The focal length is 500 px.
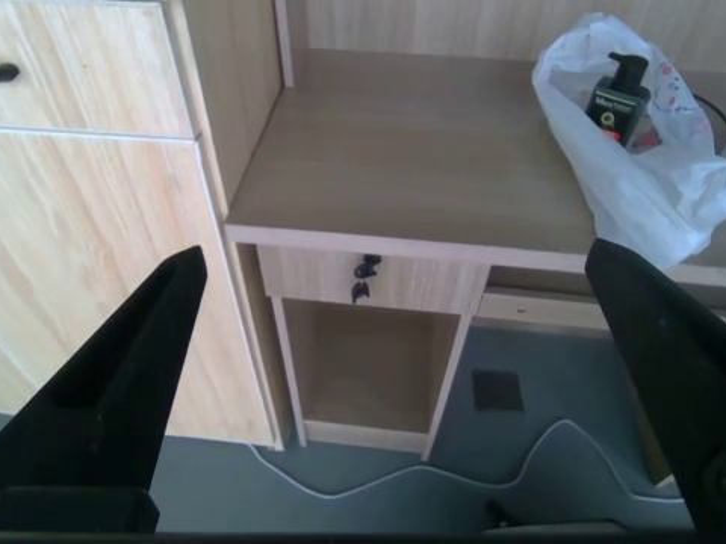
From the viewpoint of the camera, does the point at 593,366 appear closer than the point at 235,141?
No

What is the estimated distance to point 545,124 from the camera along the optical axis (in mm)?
673

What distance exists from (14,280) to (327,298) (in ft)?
1.327

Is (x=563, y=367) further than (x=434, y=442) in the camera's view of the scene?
Yes

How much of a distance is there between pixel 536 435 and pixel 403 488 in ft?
0.968

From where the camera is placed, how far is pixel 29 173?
0.495 m

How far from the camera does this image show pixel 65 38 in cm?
39.8

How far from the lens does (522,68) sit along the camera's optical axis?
30.26 inches

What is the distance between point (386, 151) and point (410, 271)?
0.160 metres

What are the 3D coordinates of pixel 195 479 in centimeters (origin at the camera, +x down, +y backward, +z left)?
(40.4, -93.8, 32.4)

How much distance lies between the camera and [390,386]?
97.1 centimetres

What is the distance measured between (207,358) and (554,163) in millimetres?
542

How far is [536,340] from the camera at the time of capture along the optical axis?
114.1 cm

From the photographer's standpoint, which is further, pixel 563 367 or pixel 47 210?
pixel 563 367

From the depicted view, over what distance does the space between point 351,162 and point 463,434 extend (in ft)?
2.130

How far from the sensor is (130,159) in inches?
18.79

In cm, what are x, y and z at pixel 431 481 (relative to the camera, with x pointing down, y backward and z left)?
(40.6, -94.9, -13.3)

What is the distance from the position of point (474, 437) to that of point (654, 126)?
669 mm

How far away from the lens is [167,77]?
1.365ft

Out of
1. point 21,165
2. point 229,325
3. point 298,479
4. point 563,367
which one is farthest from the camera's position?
point 563,367

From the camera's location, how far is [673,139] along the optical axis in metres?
0.558

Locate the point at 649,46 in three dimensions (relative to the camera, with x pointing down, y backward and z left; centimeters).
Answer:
(-27.0, -60.2, -34.3)

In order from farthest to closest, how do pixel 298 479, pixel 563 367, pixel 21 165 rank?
pixel 563 367
pixel 298 479
pixel 21 165
